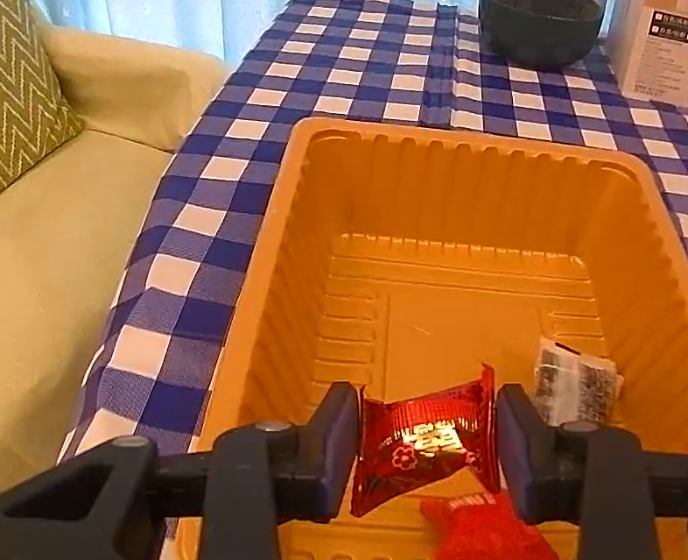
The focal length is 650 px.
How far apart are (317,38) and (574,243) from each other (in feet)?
1.193

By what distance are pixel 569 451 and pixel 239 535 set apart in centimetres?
5.5

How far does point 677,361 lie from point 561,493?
0.720 ft

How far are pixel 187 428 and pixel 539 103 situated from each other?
0.412 metres

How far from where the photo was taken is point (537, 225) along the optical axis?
388 mm

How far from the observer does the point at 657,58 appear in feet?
1.756

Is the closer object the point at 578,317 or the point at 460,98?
the point at 578,317

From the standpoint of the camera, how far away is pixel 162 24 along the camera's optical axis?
1.138 metres

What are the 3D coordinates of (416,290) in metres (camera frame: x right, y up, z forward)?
(0.041, -0.006, 0.371)

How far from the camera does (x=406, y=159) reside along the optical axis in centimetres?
37.5

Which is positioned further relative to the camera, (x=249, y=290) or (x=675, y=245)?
(x=675, y=245)

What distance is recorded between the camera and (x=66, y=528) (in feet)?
0.232

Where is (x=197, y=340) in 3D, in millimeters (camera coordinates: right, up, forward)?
(-77, -32, 336)

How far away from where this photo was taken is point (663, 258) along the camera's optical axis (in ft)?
1.009

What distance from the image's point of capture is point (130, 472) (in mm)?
88

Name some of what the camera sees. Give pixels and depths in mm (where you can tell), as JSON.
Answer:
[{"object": "red foil candy", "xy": [424, 445], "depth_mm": 142}, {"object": "orange tray", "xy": [308, 211], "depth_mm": 346}, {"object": "dark-printed clear packet", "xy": [575, 382]}]

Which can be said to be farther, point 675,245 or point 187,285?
point 187,285

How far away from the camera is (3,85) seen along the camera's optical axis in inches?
37.36
